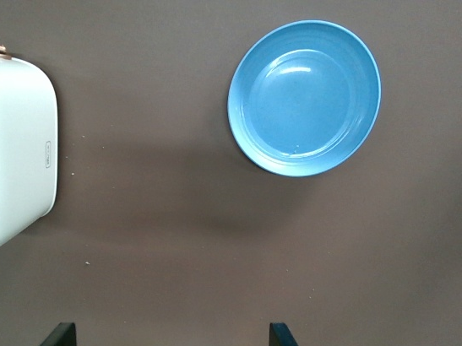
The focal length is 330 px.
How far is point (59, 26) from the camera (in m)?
0.43
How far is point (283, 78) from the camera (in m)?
0.44
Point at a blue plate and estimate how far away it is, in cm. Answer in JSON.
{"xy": [303, 103], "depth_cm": 44.9}
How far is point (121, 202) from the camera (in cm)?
52.0
